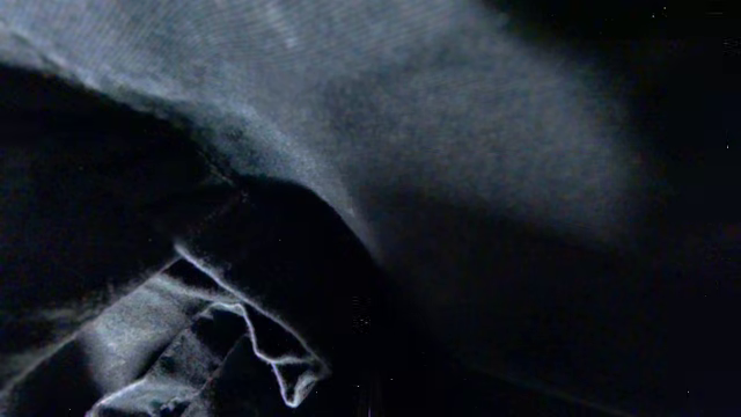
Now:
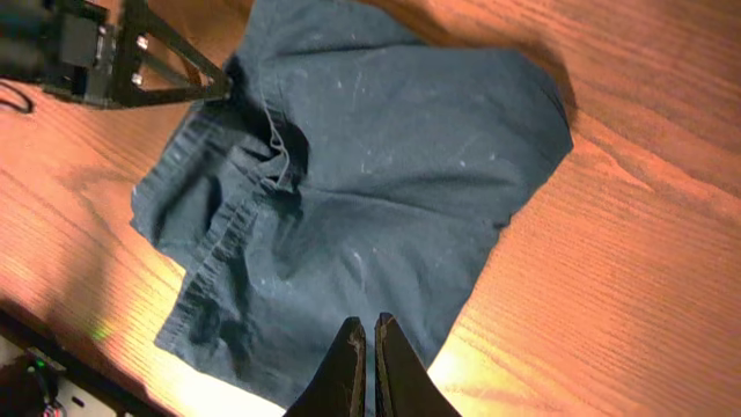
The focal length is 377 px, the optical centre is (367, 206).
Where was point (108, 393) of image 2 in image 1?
out of view
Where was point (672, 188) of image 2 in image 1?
out of view
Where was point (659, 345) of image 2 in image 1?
out of view
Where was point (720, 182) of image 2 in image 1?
out of view
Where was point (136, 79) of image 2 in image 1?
out of view
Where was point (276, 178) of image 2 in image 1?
[226, 344]
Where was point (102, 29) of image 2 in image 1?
out of view
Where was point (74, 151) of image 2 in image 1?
out of view
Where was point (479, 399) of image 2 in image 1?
out of view
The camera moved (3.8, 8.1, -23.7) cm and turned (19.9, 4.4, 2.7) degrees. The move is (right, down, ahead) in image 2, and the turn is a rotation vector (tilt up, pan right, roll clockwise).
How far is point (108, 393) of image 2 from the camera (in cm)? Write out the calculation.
In image 1: out of view, so can't triangulate
Depth ≈ 36.9 cm
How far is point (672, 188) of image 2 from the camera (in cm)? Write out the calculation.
In image 1: out of view, so can't triangulate
Depth ≈ 27.0 cm
